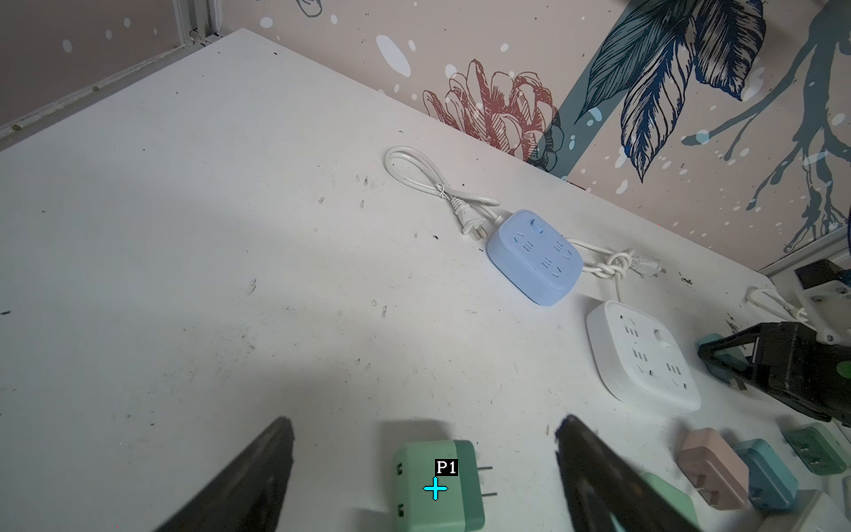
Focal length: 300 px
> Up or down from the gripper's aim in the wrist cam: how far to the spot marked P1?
3.5 in down.
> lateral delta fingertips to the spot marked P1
0.3 in to the right.
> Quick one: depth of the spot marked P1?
6.4 in.
